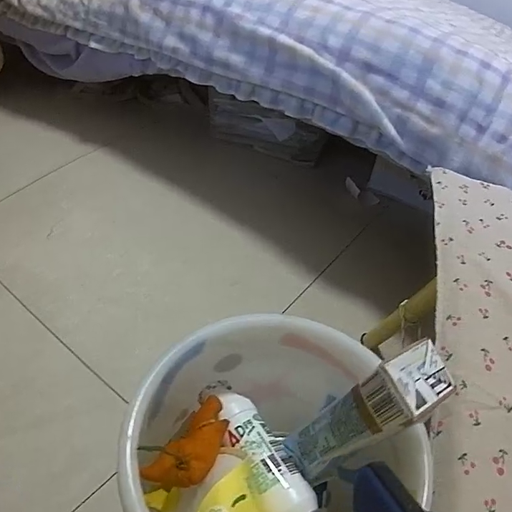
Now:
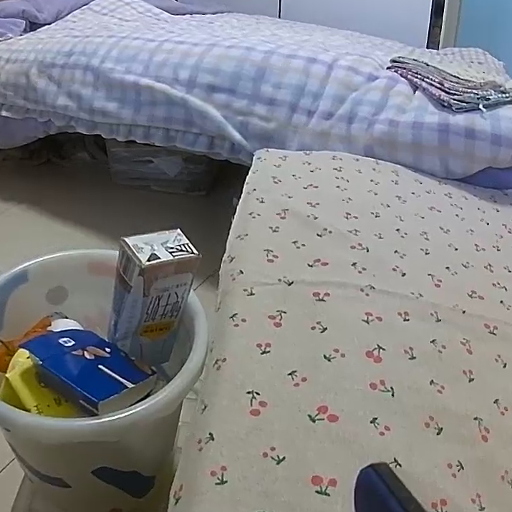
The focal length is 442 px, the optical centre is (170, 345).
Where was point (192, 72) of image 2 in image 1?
[345, 42]
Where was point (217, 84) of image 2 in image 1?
[375, 63]
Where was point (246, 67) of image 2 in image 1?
[411, 53]
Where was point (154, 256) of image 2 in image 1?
[420, 399]
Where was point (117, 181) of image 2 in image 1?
[215, 135]
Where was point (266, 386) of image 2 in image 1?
out of view
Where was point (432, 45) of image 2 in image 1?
out of view
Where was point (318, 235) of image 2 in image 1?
out of view
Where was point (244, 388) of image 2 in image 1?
out of view
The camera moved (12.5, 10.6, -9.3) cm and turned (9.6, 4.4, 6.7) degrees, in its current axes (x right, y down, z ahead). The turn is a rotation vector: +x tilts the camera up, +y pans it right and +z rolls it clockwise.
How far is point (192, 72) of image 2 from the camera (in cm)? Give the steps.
In image 1: (345, 42)
Lens distortion: too large to triangulate
Depth by eye ≈ 66.5 cm
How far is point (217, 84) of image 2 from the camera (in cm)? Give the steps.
In image 1: (375, 63)
Lens distortion: too large to triangulate
Depth by eye ≈ 64.8 cm
